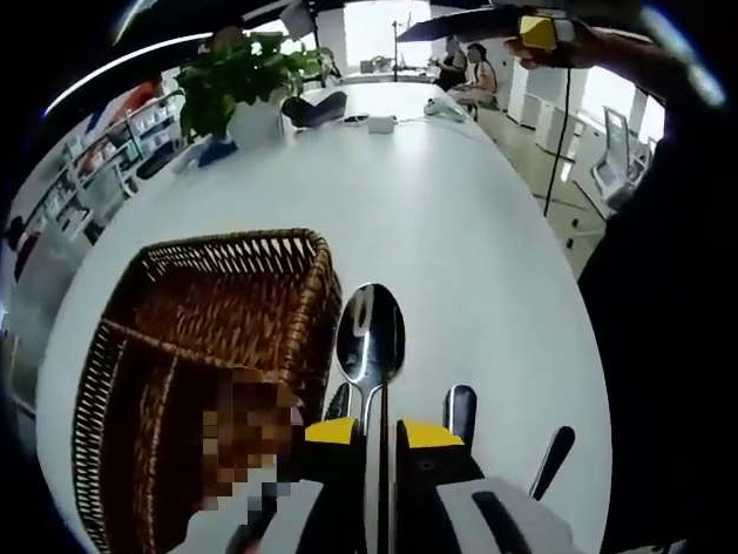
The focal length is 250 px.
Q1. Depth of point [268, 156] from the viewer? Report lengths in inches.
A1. 16.7 inches

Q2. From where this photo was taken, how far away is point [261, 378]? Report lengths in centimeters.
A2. 10.3 centimeters

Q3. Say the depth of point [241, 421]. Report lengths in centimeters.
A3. 12.3 centimeters

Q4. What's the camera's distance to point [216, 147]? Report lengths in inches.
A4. 19.5 inches

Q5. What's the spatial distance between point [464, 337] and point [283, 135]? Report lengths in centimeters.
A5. 60.5 centimeters

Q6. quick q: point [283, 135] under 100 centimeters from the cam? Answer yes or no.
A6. yes

